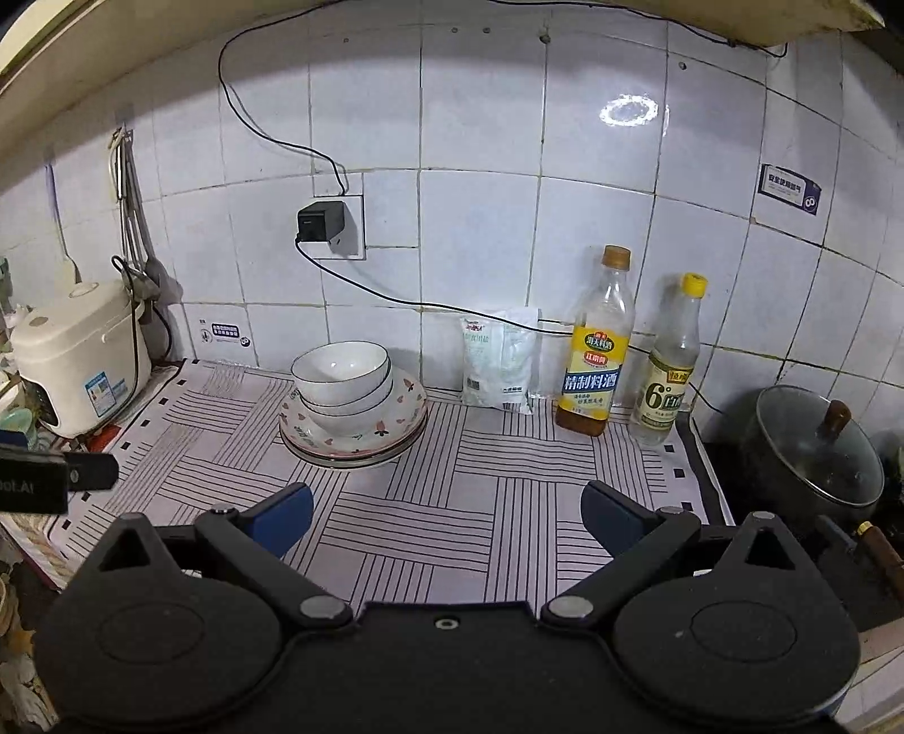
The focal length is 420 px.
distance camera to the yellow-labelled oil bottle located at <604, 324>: 19.1 inches.
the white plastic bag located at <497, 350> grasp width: 3.7 inches.
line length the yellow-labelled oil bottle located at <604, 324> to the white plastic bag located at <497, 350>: 5.9 inches.
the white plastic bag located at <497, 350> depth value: 22.2 inches.
